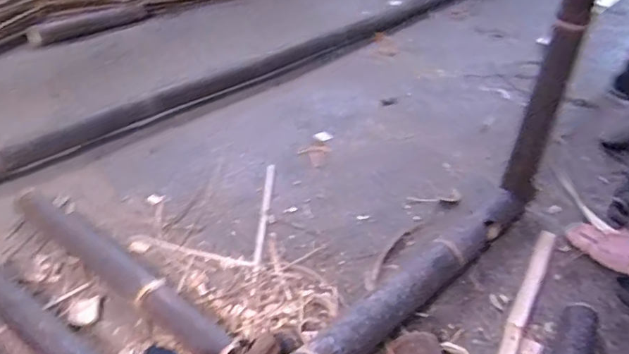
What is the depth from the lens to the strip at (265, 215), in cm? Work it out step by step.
Edge pixels: (272, 164), (255, 266)
Real span across the line of sight ~ 25.1 cm
Apparent span = sqrt((272 - 255)**2 + (266 - 164)**2) = 103 px
Focal length ~ 500 px
Distance from the camera = focal length * real span / apparent span = 500 * 25.1 / 103 = 121.8 cm
